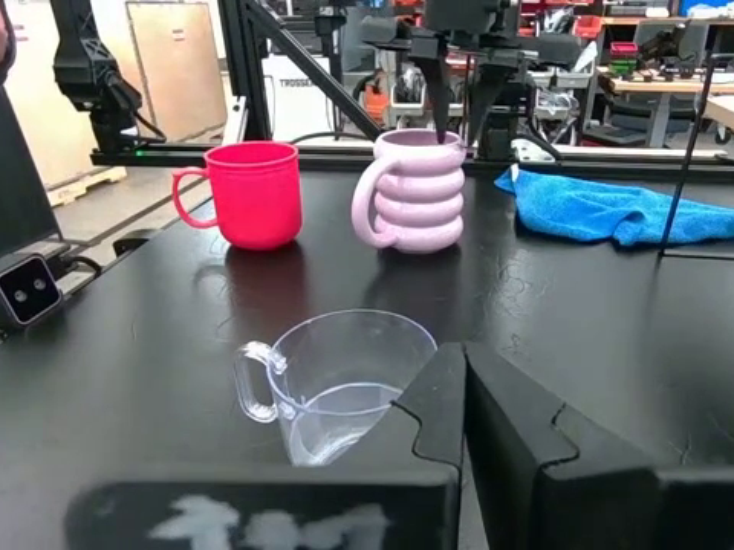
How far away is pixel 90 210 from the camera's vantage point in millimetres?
3243

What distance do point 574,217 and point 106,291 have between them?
18.15 inches

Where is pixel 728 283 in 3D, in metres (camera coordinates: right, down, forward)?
(0.320, 0.007, 0.402)

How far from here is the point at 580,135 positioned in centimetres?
232.9

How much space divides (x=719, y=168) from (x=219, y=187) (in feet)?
2.190

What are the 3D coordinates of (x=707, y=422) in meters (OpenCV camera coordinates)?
(0.198, 0.086, 0.265)

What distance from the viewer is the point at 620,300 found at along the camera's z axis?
38.7cm

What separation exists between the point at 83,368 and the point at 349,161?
0.490 metres

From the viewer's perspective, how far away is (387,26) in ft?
1.390

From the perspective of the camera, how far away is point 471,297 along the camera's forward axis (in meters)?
0.405

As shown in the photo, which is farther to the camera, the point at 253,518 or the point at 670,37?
the point at 670,37

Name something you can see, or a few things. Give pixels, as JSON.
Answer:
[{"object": "glass cup", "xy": [329, 381]}]

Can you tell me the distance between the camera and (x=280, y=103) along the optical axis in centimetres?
357.1

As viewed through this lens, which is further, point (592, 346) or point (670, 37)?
point (670, 37)

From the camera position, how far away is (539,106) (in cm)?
208.7

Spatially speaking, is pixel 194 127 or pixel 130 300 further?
pixel 194 127

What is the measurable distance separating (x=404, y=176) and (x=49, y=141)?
3370mm

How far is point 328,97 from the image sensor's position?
707 millimetres
